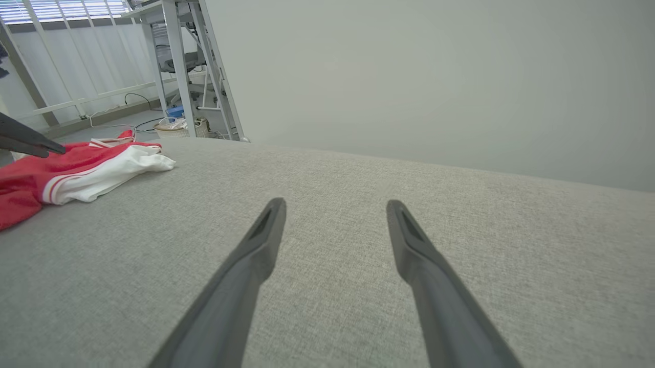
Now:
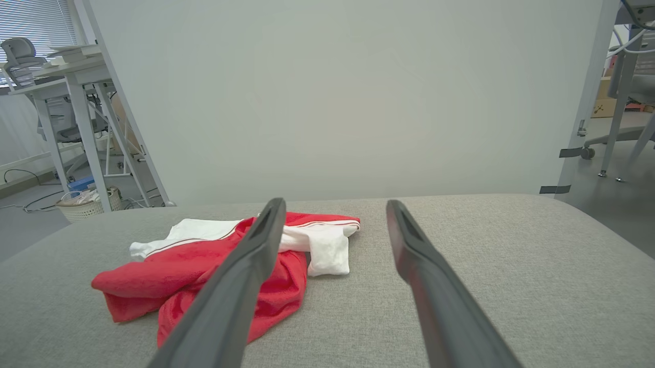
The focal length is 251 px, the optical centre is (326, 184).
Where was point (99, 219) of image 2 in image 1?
[158, 143]
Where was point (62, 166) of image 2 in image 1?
[163, 94]
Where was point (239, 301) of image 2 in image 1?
on the gripper
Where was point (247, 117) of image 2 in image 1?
[343, 31]
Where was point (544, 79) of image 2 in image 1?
out of view
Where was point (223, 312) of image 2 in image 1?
on the gripper
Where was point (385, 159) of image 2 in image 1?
[558, 116]
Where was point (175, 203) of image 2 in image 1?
[249, 139]
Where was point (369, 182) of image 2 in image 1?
[513, 150]
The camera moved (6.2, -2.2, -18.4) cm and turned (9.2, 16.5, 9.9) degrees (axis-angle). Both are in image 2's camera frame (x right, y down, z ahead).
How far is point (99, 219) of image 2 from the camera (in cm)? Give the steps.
Same point in image 1: (158, 143)
Lens distortion: too large to triangulate
Depth by eye: about 56.0 cm
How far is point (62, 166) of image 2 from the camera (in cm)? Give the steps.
Same point in image 1: (163, 94)
Lens distortion: too large to triangulate
Depth by eye: about 152.7 cm
